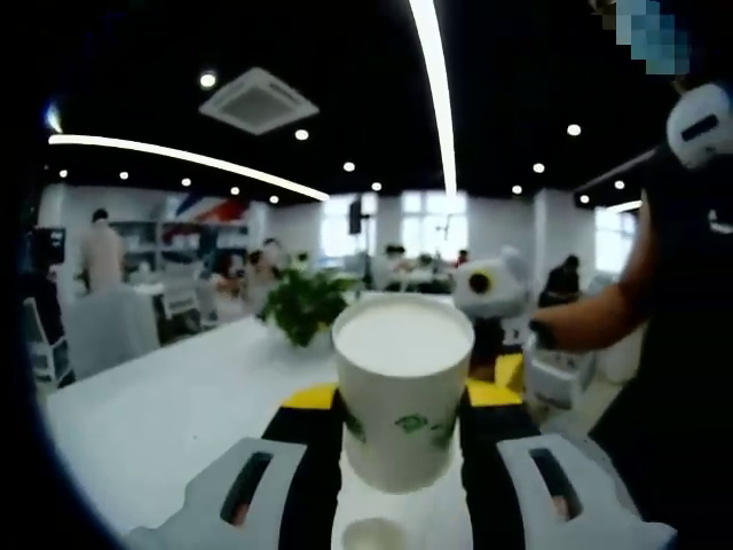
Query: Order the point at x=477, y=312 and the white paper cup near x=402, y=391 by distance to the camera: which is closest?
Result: The white paper cup near x=402, y=391.
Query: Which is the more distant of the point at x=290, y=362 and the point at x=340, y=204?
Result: The point at x=340, y=204.
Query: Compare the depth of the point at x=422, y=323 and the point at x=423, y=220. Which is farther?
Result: The point at x=423, y=220.
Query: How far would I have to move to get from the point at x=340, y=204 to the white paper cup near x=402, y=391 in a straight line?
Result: ~625.5 cm.
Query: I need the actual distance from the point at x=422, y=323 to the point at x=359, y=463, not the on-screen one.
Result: ~7.4 cm.
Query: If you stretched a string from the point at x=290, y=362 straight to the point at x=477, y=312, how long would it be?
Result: ~71.7 cm.
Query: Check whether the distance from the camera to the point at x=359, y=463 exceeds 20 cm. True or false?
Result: False.
